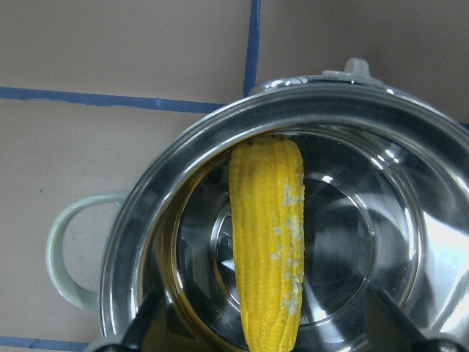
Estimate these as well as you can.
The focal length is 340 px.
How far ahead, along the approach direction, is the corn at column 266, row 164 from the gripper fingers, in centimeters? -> 5.9 centimeters.
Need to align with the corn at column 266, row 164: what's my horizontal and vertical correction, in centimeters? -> 0.6 centimeters right, then 5.9 centimeters up.
